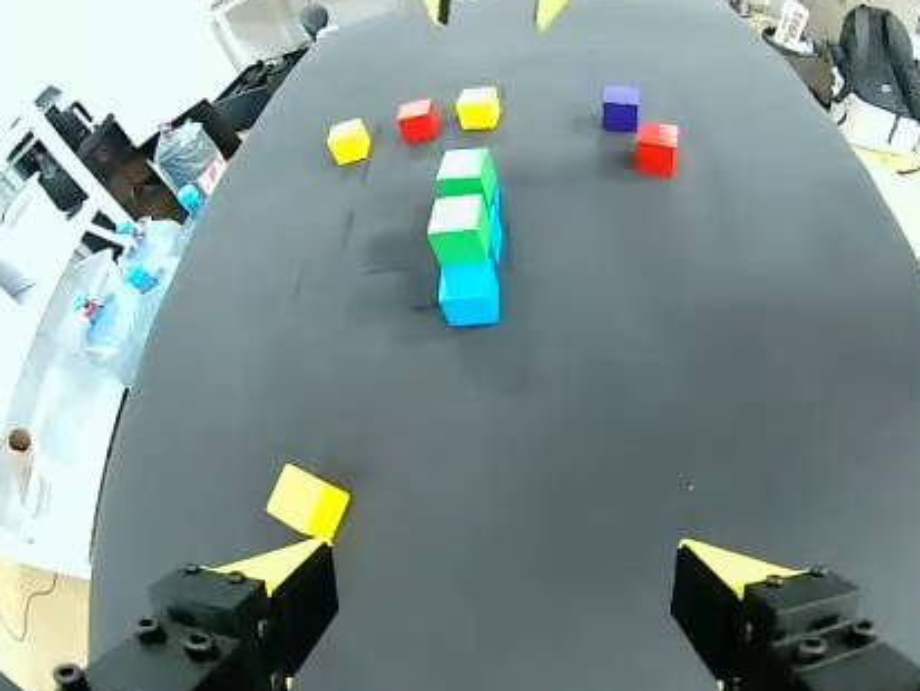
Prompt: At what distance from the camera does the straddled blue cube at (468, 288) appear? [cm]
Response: It's roughly 26.8 cm from the lens.

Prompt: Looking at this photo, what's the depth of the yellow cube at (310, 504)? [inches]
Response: It's about 8.8 in away.

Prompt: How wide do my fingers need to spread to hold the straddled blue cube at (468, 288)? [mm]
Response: About 35 mm.

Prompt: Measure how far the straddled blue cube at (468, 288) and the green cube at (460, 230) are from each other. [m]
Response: Straight line: 0.035 m.

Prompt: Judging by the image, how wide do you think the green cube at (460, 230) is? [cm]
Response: Around 3.4 cm across.

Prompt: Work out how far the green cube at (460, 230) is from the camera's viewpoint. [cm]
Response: 25.0 cm, roughly.

